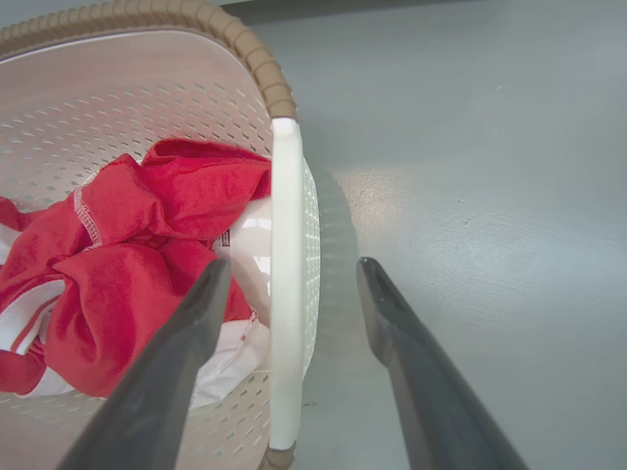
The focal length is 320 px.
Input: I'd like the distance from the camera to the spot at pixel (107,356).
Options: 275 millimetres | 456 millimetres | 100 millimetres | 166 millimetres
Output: 166 millimetres
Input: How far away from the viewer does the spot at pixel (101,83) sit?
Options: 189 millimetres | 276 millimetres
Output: 189 millimetres
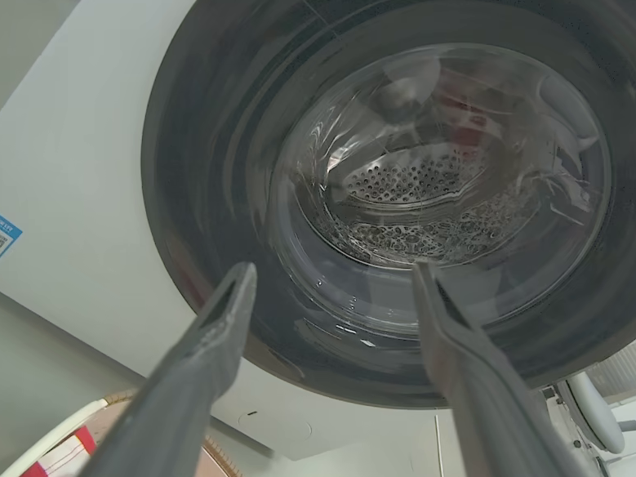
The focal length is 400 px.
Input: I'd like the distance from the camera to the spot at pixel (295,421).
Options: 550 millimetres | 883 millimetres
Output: 550 millimetres
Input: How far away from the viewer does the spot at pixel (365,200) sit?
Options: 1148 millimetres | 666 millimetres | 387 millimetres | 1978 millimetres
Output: 387 millimetres
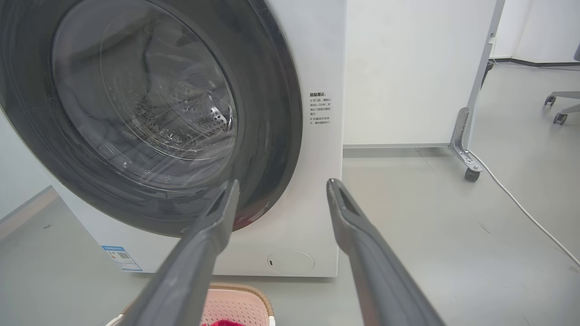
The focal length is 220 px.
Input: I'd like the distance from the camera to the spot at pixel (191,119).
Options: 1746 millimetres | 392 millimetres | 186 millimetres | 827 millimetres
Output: 392 millimetres
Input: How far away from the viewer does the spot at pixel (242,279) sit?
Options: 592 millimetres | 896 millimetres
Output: 592 millimetres
